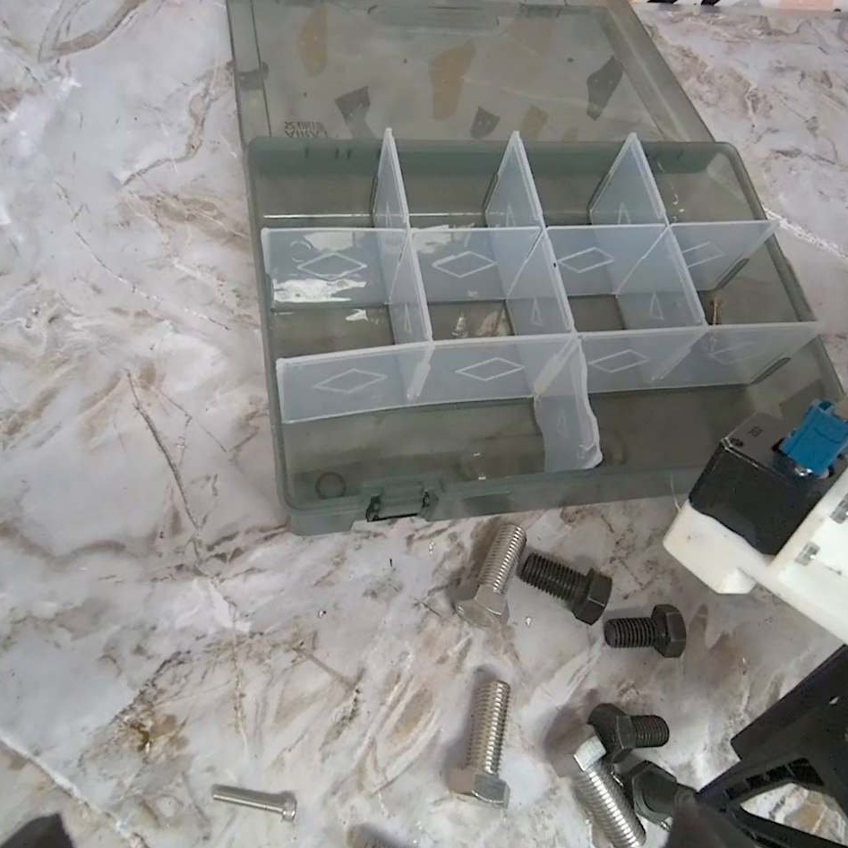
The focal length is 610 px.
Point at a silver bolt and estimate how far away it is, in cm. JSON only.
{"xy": [280, 803], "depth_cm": 25.7}
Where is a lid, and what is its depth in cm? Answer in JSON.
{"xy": [435, 53], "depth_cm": 43.2}
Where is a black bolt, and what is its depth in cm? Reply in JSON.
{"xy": [656, 631], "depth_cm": 29.8}
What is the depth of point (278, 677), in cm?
27.9
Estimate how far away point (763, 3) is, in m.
0.537
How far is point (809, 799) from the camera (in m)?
0.294
